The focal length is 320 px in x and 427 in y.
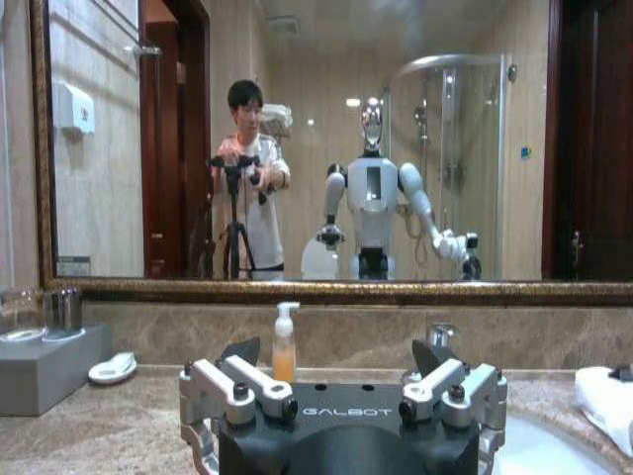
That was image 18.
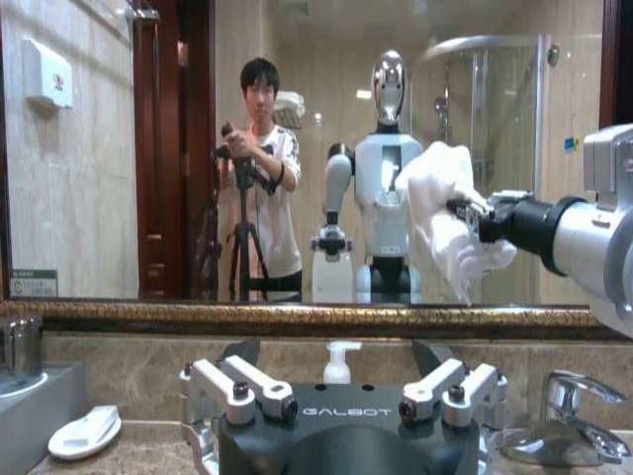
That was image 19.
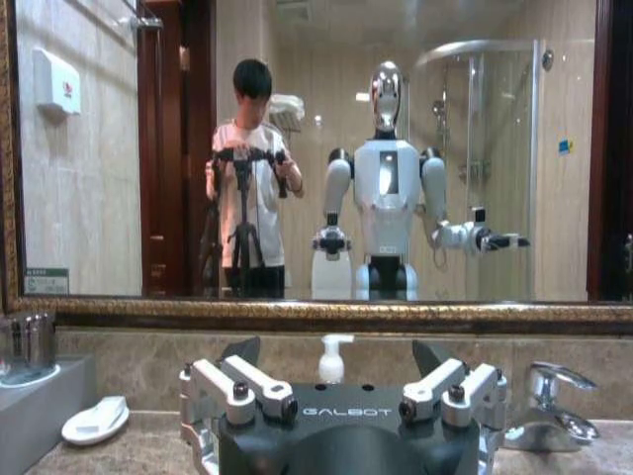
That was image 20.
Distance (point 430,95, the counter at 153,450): 2.37 m
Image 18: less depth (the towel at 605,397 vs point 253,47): the towel at 605,397
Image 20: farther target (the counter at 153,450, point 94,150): point 94,150
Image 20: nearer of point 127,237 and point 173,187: point 127,237
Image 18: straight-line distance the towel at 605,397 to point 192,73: 2.26 m
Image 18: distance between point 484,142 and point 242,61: 1.95 m
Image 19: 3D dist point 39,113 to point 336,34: 2.33 m
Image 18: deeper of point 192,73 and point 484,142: point 484,142
